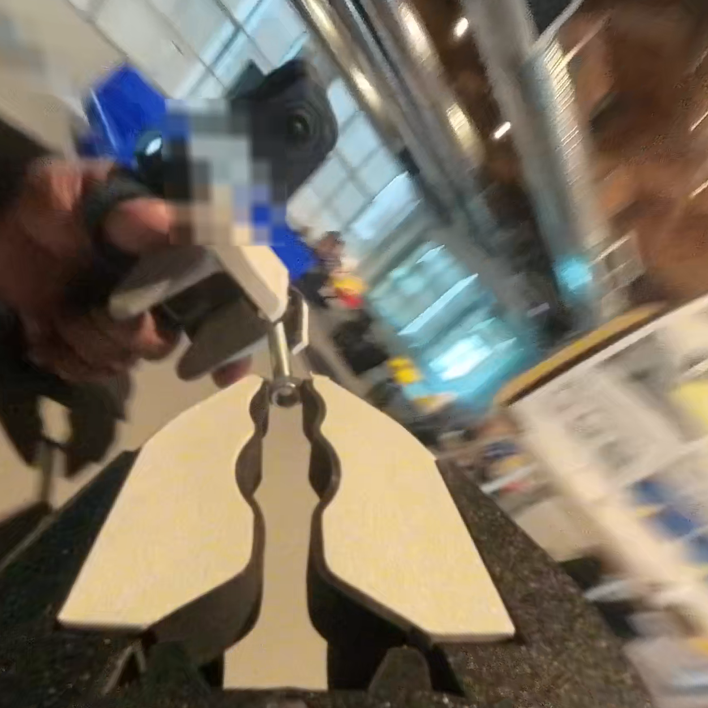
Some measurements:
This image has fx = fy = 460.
Distance from camera: which is greater, the surface at <483, 132> or the surface at <574, 80>? Reply in plain English.
Answer: Of the surface at <483, 132> and the surface at <574, 80>, the one with the larger depth is the surface at <483, 132>.
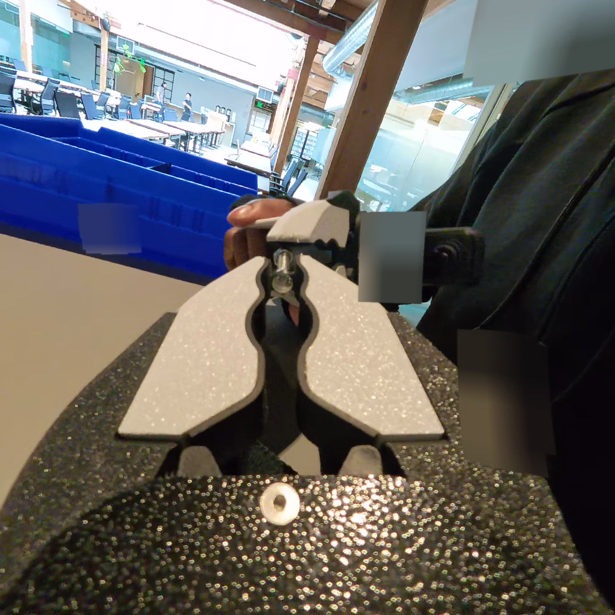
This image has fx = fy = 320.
Distance from camera: which is greater, the surface at <73, 352> or the surface at <424, 114>? Reply in plain English.
Answer: Of the surface at <73, 352> and the surface at <424, 114>, the one with the larger depth is the surface at <424, 114>.
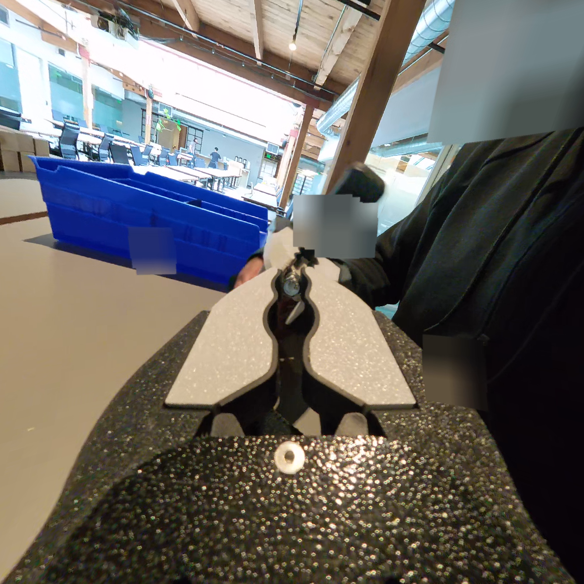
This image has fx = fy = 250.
Distance from camera: which is greater, the surface at <53, 284> or the surface at <349, 63>? Reply in plain English.
Answer: Of the surface at <53, 284> and the surface at <349, 63>, the one with the larger depth is the surface at <349, 63>.
